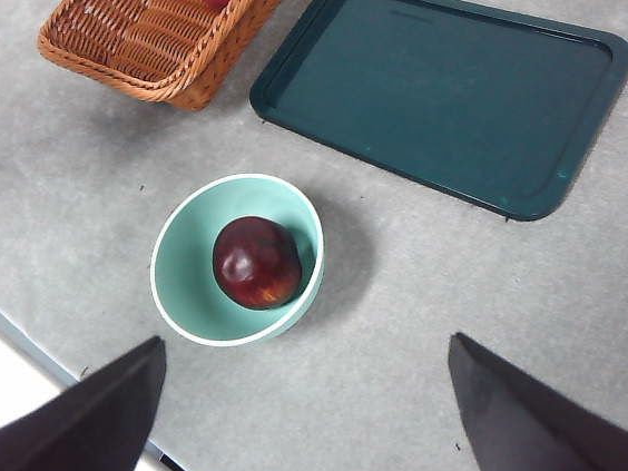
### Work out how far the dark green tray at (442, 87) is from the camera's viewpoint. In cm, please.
About 39.6 centimeters from the camera.

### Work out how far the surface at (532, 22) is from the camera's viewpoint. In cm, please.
About 39.4 centimeters from the camera.

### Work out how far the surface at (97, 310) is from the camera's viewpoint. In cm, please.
About 40.2 centimeters from the camera.

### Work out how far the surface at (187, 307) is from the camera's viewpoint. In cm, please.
About 33.8 centimeters from the camera.

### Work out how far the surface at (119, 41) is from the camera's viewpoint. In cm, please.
About 50.9 centimeters from the camera.

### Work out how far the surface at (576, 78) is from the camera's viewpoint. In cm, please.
About 36.9 centimeters from the camera.

